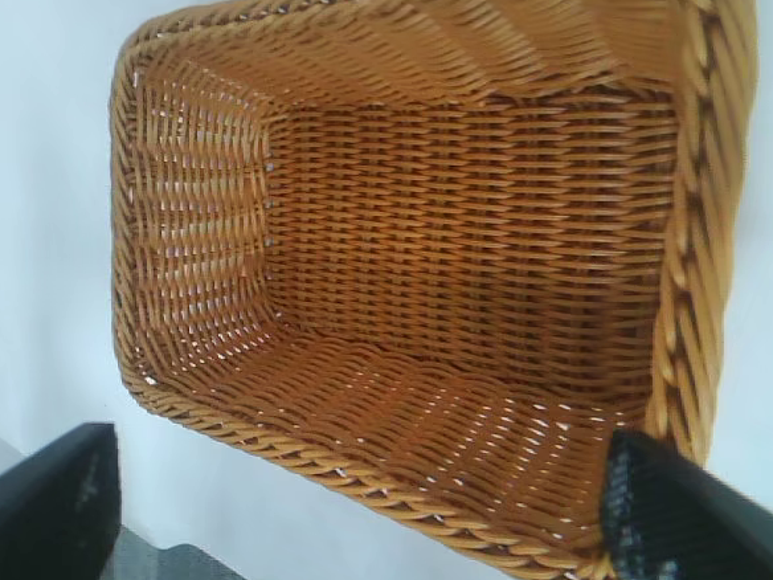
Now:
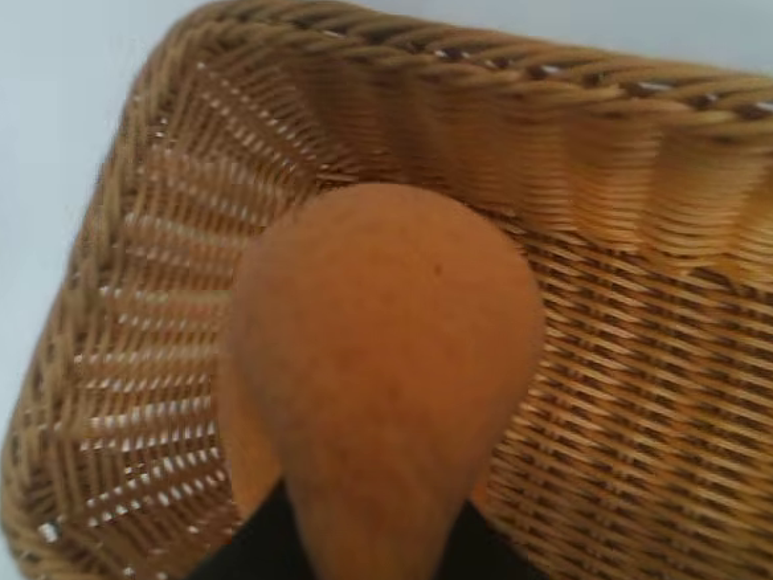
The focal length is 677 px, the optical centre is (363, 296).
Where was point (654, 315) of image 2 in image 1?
[478, 139]
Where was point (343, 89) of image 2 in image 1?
[223, 60]
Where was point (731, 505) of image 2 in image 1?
[547, 255]
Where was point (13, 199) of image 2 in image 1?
hidden
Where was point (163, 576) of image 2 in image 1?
[214, 390]
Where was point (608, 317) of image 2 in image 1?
[453, 151]
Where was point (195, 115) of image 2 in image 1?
[153, 110]
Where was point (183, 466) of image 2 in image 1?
[232, 337]
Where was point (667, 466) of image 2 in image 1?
[506, 242]
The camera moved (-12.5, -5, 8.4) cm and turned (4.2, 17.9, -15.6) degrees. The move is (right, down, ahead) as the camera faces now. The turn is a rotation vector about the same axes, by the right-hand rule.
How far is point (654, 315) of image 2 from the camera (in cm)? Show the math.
In image 1: (478, 139)
Lens distortion: small
With the camera's turn undone = (478, 139) rotated by (-4.2, -17.9, 15.6) degrees = (298, 199)
Shift in x = 298 - 654 = -356 px
Pixels from centre = 298 - 363 = -65 px
Depth = (focal length · move right - pixels from centre · move ahead) / shift = (677 · (-12.5) - (-65) · 8.4) / (-356) = (-8462.5 - (-546)) / (-356) = -7916.5 / (-356) = 22.2 cm
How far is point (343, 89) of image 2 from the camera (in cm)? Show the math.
In image 1: (223, 60)
Lens distortion: small
With the camera's turn undone = (223, 60) rotated by (-4.2, -17.9, 15.6) degrees = (61, 31)
Shift in x = 61 - 343 = -282 px
Pixels from centre = 61 - 363 = -302 px
Depth = (focal length · move right - pixels from centre · move ahead) / shift = (677 · (-12.5) - (-302) · 8.4) / (-282) = (-8462.5 - (-2536.8)) / (-282) = -5925.7 / (-282) = 21.0 cm
